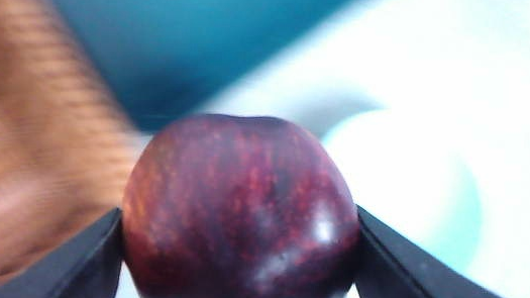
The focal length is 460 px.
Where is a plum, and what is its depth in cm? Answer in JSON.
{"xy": [240, 229], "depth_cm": 9.1}
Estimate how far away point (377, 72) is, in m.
0.358
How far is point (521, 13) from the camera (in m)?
0.398
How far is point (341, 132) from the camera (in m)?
0.340
